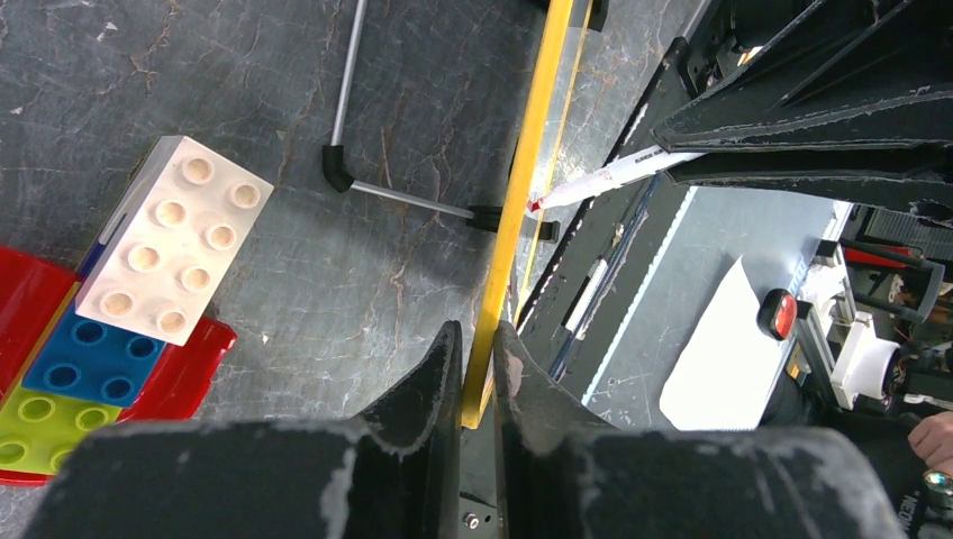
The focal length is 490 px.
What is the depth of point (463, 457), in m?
0.070
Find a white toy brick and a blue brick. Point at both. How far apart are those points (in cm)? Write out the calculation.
White toy brick: pixel (193, 201), depth ≈ 15.7 cm
Blue brick: pixel (93, 364), depth ≈ 16.3 cm
Offset in the image plane ≈ 6.6 cm
Depth offset = 16.3 − 15.7 = 0.6 cm
Distance = √(offset in the image plane² + depth offset²) = √(6.6² + 0.6²) = 6.6 cm
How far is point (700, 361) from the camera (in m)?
0.577
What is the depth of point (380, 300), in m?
0.296
